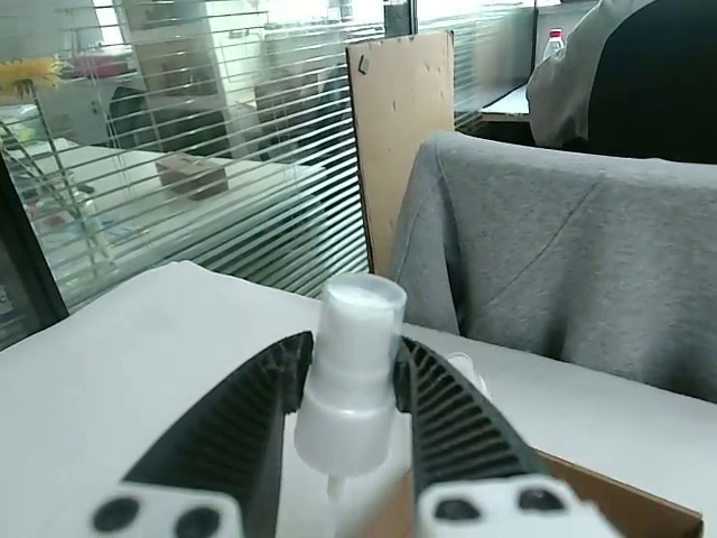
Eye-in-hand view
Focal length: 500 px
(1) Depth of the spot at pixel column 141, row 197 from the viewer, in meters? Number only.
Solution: 0.931
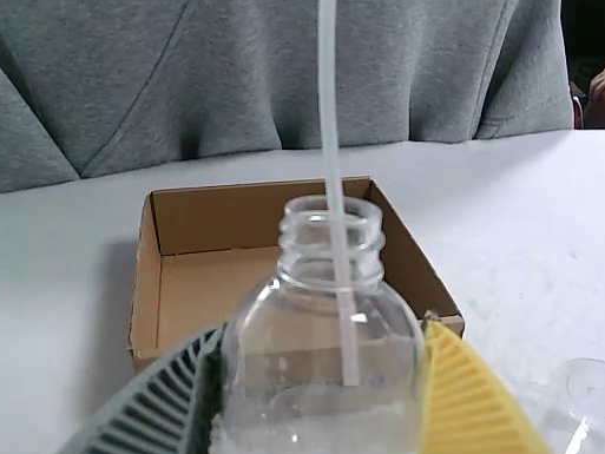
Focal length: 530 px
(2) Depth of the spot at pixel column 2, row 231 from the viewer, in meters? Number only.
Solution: 0.431
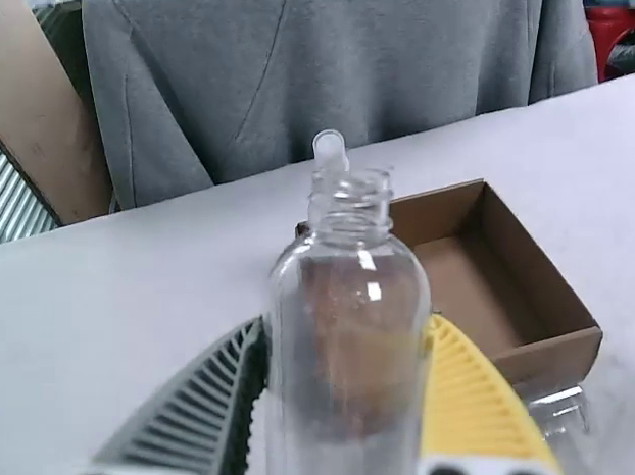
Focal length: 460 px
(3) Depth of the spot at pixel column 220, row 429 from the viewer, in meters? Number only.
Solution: 0.082
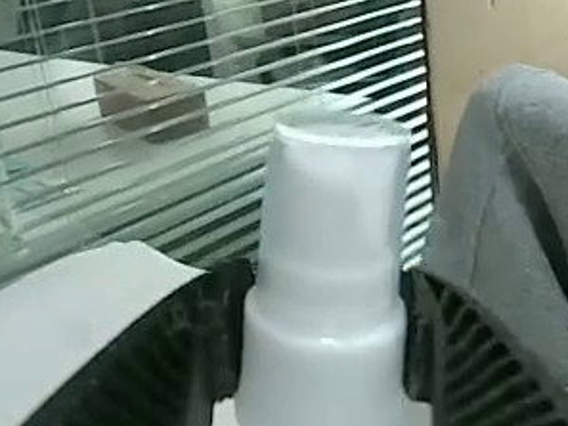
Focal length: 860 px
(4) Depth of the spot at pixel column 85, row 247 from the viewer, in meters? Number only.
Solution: 0.914
